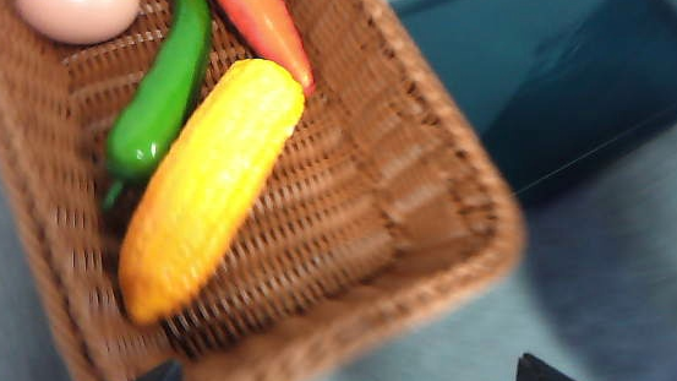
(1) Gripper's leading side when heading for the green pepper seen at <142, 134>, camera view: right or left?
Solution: left
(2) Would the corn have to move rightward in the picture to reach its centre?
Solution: yes
